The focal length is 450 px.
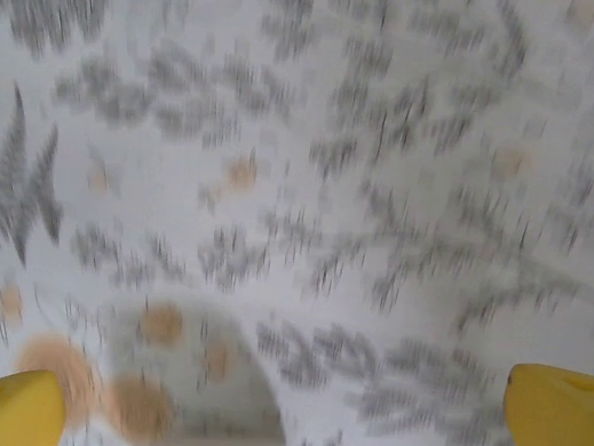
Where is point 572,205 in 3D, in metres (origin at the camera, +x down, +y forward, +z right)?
(-0.006, 0.156, 0.095)

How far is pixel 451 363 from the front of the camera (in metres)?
0.163

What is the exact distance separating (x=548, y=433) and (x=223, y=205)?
0.128m

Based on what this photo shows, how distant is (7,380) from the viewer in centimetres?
8.4

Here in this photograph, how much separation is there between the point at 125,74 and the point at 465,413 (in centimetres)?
18.7

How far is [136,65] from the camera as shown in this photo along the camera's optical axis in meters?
0.183

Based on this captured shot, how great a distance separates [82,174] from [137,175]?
0.085 ft

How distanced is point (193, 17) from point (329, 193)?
0.090 metres

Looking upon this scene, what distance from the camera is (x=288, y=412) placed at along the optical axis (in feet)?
0.565

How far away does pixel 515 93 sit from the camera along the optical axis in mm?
159

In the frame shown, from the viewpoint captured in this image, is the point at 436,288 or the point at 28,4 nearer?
the point at 436,288

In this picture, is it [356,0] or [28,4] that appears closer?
[356,0]

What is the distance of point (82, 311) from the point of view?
7.36 inches

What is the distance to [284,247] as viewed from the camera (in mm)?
173

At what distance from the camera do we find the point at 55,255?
18.9cm

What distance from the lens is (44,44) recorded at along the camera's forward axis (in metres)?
0.190

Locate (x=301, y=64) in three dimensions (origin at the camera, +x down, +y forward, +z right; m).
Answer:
(-0.061, 0.171, 0.002)

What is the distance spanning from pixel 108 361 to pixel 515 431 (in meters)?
0.156

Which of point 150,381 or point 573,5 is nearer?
point 573,5

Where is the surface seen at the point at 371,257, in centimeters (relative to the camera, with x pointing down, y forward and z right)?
(1.3, 16.7, 2.7)

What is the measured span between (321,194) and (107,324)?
105mm
